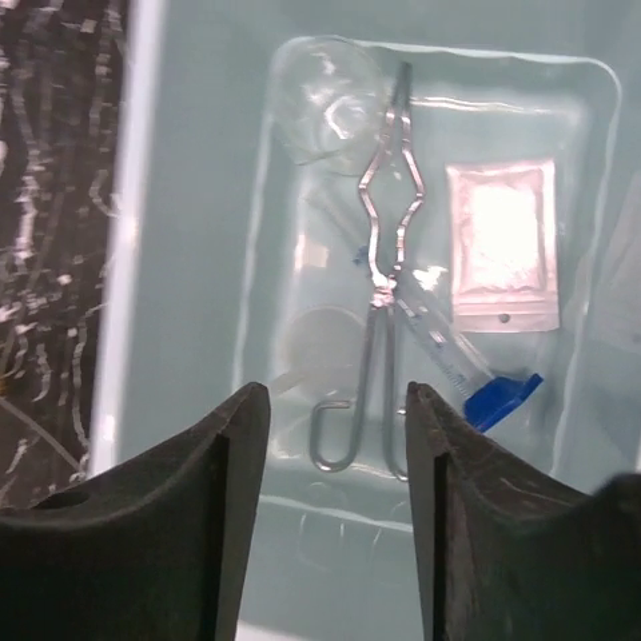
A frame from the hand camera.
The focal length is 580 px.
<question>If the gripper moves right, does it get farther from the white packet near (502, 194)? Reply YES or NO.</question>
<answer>NO.</answer>
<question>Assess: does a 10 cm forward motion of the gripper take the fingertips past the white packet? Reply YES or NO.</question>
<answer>NO.</answer>
